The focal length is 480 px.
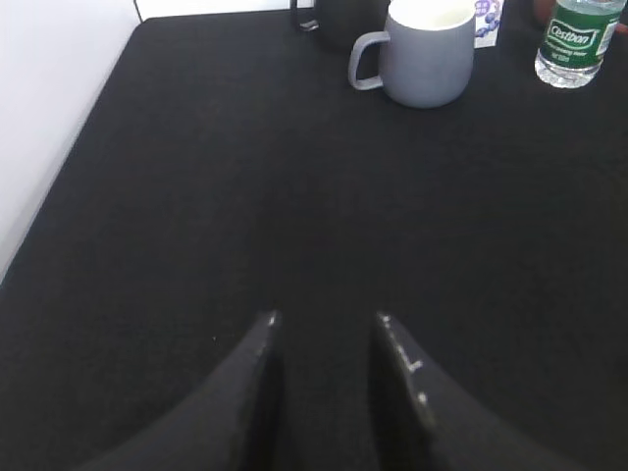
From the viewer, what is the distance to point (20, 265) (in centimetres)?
36.5

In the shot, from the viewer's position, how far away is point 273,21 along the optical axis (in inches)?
23.61

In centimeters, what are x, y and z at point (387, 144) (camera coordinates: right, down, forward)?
(6.6, -6.7, 43.3)

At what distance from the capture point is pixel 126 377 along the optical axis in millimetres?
301

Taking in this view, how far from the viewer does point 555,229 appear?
358 millimetres

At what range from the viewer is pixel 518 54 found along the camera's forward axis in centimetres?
52.0

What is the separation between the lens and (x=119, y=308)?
1.099ft

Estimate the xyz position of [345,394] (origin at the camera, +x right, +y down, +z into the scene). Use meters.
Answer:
(0.019, 0.103, 0.286)

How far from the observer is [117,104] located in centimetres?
49.8

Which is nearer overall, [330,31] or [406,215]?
[406,215]

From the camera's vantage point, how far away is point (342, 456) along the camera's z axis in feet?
0.864

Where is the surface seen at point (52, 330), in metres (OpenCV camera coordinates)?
(-0.175, 0.074, 0.327)

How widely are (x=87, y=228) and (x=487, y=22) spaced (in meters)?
0.440

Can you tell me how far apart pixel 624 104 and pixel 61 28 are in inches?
21.33

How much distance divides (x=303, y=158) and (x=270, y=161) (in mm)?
30

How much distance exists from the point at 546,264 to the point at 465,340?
0.284 ft

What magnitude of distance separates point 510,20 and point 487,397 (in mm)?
463

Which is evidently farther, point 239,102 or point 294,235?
point 239,102

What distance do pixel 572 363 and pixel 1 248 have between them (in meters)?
0.427

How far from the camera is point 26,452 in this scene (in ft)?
0.902

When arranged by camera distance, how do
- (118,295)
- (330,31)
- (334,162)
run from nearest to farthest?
(118,295)
(334,162)
(330,31)

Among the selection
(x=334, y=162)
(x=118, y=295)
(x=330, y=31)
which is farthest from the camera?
(x=330, y=31)

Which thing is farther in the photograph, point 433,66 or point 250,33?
point 250,33
